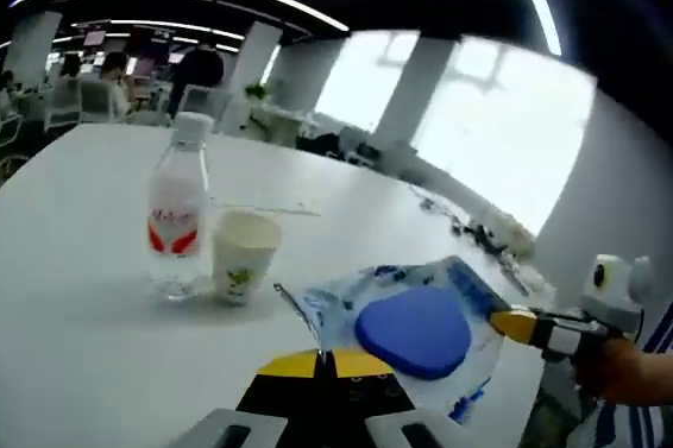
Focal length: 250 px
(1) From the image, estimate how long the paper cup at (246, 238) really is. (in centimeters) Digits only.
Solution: 9.8
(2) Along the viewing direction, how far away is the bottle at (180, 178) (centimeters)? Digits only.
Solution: 17.0
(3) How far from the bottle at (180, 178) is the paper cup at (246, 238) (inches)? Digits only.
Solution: 3.6
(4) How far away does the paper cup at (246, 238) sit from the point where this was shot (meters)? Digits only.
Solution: 0.241
